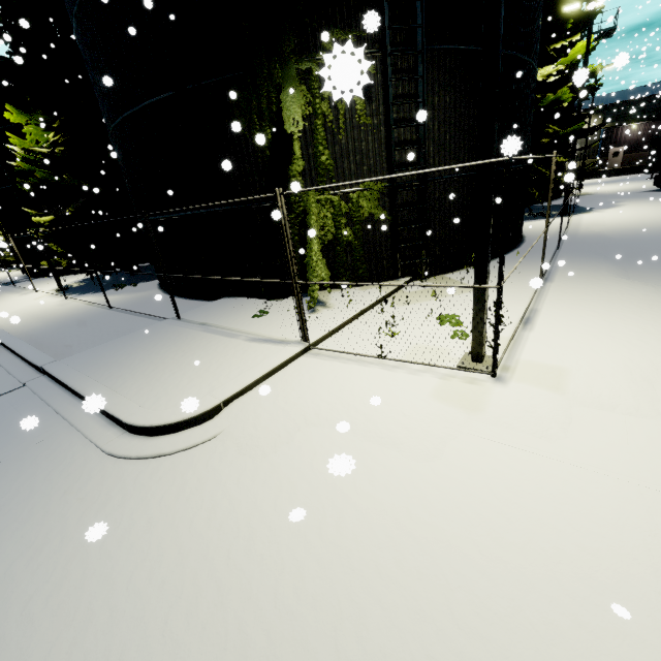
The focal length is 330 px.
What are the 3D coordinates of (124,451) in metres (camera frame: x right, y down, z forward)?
(-2.94, 1.73, 4.71)

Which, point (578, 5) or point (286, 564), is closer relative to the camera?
point (286, 564)

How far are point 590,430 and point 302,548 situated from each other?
365 centimetres

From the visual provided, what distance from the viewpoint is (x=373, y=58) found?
326 inches

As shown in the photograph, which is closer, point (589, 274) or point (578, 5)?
point (589, 274)

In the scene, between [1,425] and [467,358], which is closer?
[467,358]

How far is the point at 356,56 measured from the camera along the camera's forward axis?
4.03ft

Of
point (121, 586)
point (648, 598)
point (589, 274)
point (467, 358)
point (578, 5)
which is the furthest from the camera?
point (578, 5)

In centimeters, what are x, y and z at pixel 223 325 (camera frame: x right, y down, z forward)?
(-279, -12, 862)

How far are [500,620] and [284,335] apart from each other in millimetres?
5878

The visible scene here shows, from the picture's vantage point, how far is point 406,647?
238 centimetres

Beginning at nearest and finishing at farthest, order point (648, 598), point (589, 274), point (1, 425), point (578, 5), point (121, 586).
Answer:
point (648, 598) < point (121, 586) < point (1, 425) < point (589, 274) < point (578, 5)

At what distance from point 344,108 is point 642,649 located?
33.6 ft

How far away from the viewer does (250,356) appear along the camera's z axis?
6629mm

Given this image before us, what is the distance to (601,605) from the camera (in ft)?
8.05

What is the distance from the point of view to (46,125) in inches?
605

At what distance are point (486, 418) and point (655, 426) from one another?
6.13ft

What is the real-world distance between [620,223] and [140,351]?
20260 millimetres

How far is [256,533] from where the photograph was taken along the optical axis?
3355 millimetres

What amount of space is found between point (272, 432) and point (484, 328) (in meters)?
3.63

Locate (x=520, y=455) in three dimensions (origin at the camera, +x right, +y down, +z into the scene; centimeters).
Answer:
(219, 145, 382)

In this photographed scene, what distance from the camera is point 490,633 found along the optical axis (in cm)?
239

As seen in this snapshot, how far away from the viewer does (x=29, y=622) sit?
9.39 feet
